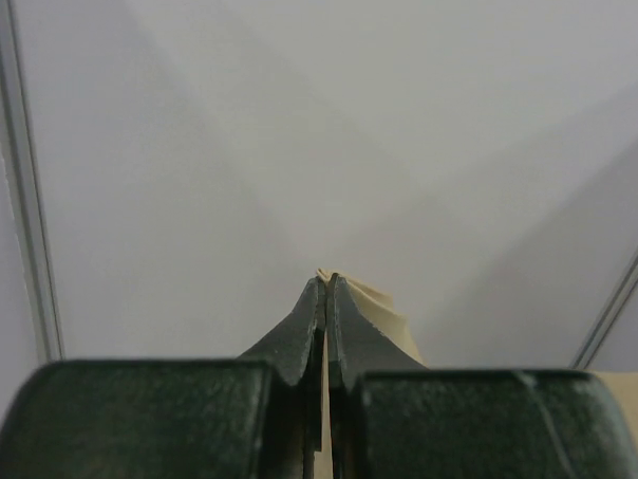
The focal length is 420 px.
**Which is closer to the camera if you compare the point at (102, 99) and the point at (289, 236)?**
The point at (102, 99) is the nearer one.

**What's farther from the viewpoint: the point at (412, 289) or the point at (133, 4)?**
My answer is the point at (412, 289).

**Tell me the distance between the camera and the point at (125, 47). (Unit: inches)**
It's about 22.6 in away.

